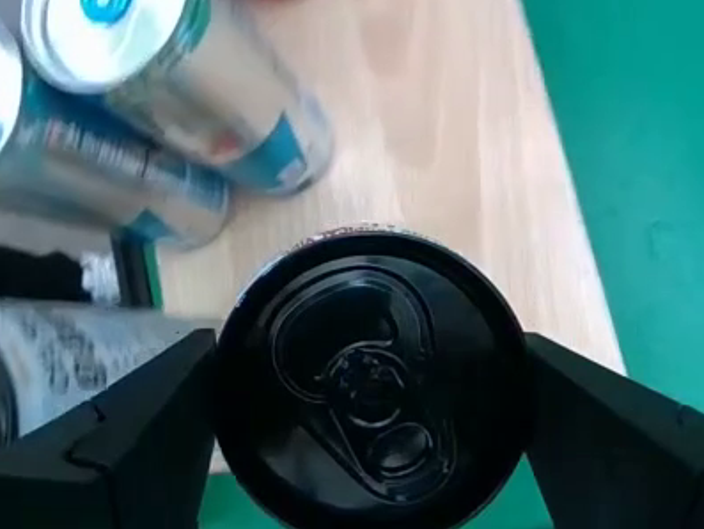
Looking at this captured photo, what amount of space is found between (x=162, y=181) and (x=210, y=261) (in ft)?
0.22

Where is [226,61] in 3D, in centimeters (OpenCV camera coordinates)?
(-3.7, -6.0, 16.6)

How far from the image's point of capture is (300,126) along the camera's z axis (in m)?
0.22

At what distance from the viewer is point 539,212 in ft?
0.79

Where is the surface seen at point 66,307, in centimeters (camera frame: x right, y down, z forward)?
(-8.1, 1.2, 15.7)

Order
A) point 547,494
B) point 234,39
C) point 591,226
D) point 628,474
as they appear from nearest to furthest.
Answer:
point 628,474
point 547,494
point 234,39
point 591,226

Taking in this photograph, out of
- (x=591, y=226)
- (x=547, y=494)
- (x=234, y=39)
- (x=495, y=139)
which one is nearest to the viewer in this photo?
(x=547, y=494)

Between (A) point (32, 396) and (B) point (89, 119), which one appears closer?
(A) point (32, 396)

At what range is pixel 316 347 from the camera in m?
0.10

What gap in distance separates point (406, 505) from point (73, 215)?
0.16 m

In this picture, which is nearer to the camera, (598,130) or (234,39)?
(234,39)

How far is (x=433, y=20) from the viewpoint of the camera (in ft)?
0.85

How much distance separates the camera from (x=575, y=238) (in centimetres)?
23.8

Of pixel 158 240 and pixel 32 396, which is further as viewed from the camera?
pixel 158 240

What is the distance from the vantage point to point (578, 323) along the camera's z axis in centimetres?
23.5

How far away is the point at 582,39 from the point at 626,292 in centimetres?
12.5

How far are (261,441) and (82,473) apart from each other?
0.05 meters

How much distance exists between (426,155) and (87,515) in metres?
0.22

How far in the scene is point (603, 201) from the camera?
0.28 metres

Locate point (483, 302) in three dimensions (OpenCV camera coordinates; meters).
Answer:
(0.022, 0.006, 0.098)

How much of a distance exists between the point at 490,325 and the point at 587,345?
153 millimetres

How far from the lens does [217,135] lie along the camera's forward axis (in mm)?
190

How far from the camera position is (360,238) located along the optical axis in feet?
0.32
